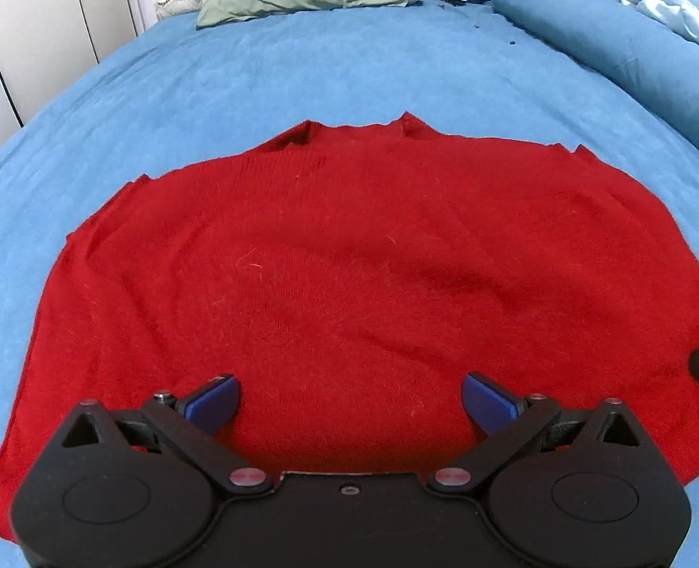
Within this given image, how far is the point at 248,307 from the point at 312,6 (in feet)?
3.078

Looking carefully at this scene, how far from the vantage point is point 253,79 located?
1.091ft

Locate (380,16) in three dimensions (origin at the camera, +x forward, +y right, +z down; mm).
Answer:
(583, 65, -586)

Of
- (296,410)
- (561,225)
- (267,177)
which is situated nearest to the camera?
(296,410)

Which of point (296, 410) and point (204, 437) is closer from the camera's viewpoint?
point (204, 437)

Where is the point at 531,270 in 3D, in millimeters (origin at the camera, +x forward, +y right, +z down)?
(145, 85, -7)

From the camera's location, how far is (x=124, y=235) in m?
0.175

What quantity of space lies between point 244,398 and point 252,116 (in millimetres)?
241

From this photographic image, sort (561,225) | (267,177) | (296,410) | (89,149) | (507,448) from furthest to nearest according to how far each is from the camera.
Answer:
(89,149)
(267,177)
(561,225)
(296,410)
(507,448)

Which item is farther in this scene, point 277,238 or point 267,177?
point 267,177

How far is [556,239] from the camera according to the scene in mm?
157

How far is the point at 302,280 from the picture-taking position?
0.485 feet

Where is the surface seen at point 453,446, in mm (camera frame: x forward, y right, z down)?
(110, 37, 58)

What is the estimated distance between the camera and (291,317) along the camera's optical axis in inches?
5.41

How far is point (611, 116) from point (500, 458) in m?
0.428

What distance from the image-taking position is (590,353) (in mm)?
122

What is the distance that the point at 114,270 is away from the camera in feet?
0.524

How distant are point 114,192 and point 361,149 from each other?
0.621 feet

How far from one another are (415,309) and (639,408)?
0.118 meters

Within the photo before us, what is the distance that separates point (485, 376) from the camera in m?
0.123

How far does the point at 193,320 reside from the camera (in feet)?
0.455

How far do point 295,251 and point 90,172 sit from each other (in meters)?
0.250

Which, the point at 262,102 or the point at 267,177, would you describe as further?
the point at 262,102
